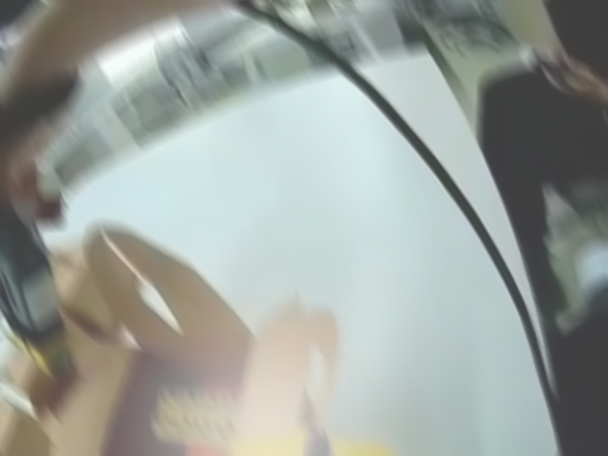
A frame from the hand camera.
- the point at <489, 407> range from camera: 181 millimeters
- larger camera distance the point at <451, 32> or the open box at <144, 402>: The point at <451, 32>
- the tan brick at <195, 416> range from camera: 189 millimeters
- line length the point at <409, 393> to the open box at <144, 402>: 176 millimeters
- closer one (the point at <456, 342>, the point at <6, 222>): The point at <6, 222>
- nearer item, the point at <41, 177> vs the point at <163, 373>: The point at <41, 177>
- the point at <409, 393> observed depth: 211 millimeters
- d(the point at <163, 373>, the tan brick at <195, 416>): 48 millimeters
